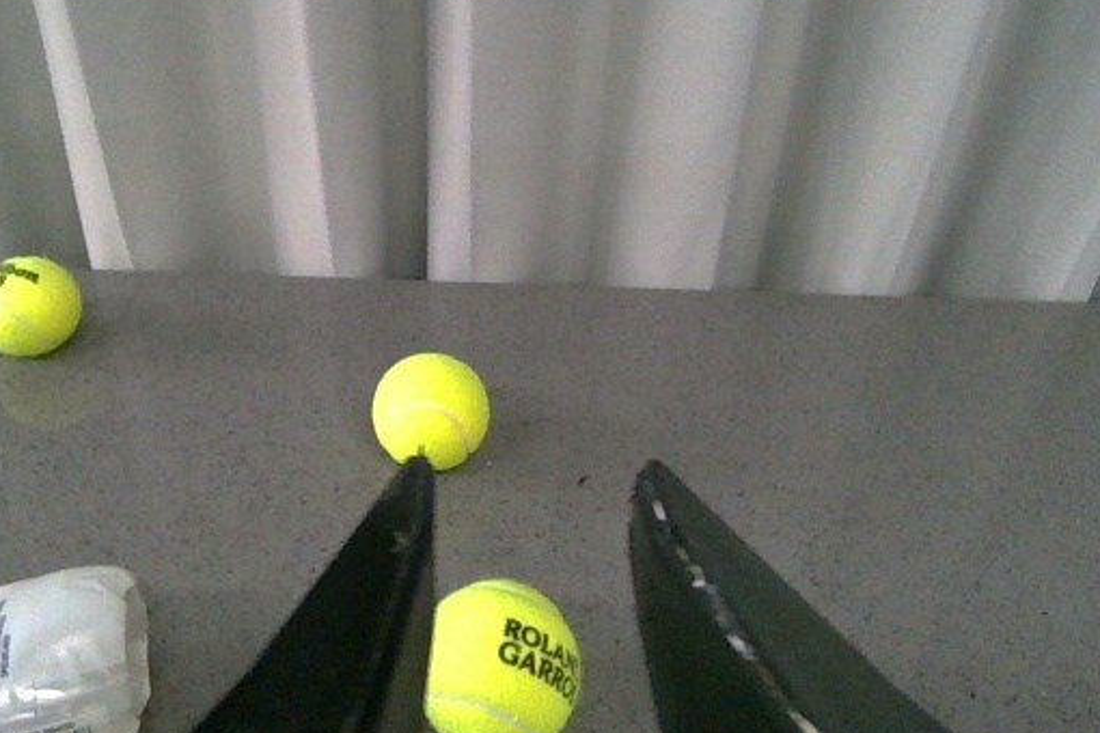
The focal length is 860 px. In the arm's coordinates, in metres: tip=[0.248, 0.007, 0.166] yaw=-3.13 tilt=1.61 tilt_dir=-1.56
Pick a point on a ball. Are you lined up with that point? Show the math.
Ball: at (432, 412)
Where the gripper would land if it went straight down: below the picture
Error right in the picture ≈ -0.021 m
Error up in the picture ≈ 0.307 m
Picture right, in the arm's axes = (cos(yaw), sin(yaw)) = (cos(-3.13), sin(-3.13)) = (-1.000, -0.012)
Picture up, in the arm's axes = (-sin(yaw), cos(yaw)) = (0.012, -1.000)
Move = error right × picture right + error up × picture up = -0.021 × (-1.000, -0.012) + 0.307 × (0.012, -1.000) = (0.025, -0.307) m
Target = tip + move = (0.248, 0.007) + (0.025, -0.307) = (0.273, -0.300) m
Length of the move = √(0.025² + (-0.307)²) = 0.308 m
Lined up (within 0.02 m)? 0.308 ≥ 0.02, so no
